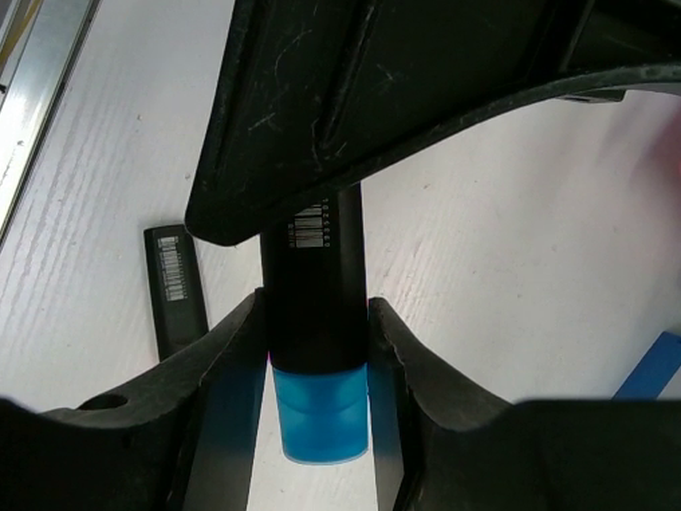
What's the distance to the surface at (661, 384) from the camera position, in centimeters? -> 35.9
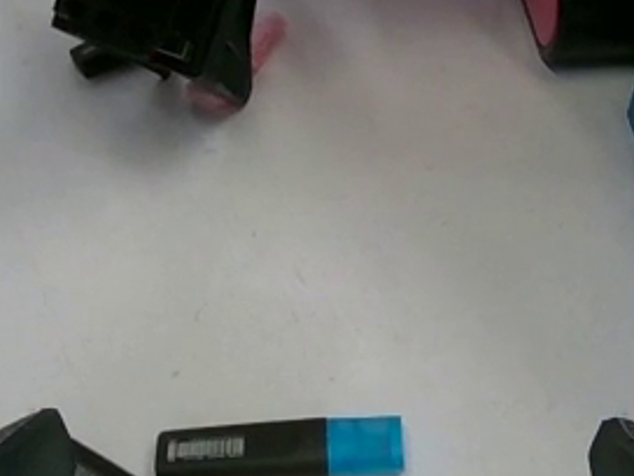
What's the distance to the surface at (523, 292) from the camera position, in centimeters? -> 44.1
